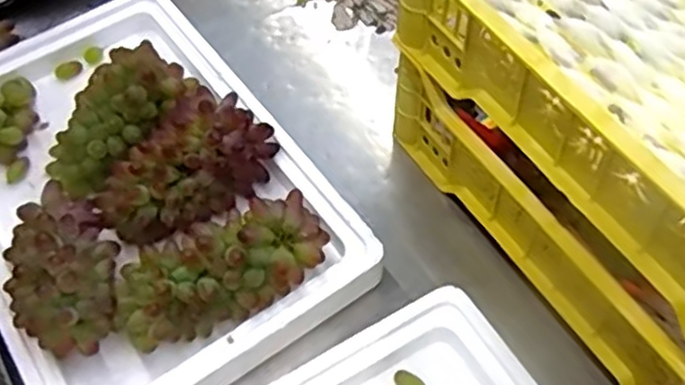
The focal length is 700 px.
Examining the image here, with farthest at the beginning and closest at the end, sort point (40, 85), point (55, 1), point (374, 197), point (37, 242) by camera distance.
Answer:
point (55, 1) > point (40, 85) > point (374, 197) > point (37, 242)

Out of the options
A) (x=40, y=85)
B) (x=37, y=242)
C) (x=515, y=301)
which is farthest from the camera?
(x=40, y=85)

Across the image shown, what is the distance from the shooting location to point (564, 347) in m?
0.604

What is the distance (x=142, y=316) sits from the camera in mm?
543

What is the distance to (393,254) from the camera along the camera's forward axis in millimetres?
670

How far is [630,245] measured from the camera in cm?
47.9

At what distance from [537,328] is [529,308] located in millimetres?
19

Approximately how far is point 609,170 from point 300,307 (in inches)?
10.29

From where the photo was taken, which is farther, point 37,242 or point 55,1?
point 55,1

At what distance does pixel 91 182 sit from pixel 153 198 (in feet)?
0.259

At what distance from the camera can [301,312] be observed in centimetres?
57.4

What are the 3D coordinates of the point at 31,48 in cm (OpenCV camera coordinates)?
(-33.8, -15.7, 76.4)

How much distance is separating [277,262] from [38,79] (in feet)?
1.308

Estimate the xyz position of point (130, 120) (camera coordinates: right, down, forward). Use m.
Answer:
(-0.194, -0.065, 0.644)

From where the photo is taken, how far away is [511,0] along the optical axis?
1.934 feet

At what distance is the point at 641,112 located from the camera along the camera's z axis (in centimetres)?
51.5

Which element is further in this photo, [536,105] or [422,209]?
[422,209]

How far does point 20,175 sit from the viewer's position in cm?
69.8

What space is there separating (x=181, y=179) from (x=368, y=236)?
17.0 centimetres

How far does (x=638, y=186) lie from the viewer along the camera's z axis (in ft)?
1.479

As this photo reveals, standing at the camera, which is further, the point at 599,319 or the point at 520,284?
the point at 520,284

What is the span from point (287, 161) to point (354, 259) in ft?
0.422

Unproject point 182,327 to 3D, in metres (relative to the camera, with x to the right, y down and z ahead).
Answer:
(-0.128, 0.108, 0.559)
